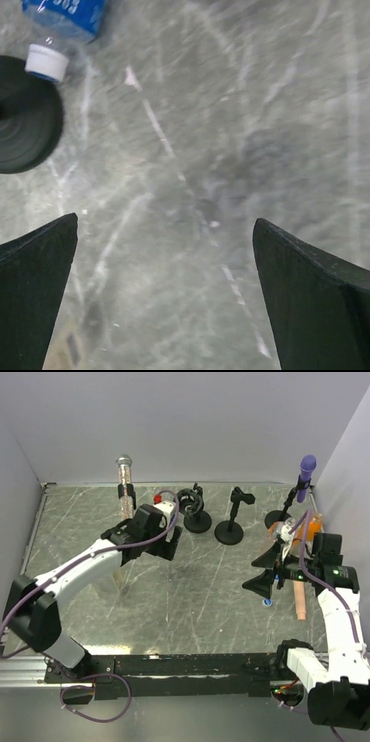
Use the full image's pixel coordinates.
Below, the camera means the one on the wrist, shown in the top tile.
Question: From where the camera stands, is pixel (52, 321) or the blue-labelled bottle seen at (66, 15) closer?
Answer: pixel (52, 321)

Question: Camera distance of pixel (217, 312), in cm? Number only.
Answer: 30.4

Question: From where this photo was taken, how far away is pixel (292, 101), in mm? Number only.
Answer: 293

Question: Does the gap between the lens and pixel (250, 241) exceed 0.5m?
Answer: Nope.

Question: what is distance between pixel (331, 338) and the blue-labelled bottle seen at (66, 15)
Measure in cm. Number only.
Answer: 26.5

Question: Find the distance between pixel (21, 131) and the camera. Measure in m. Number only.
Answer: 0.272

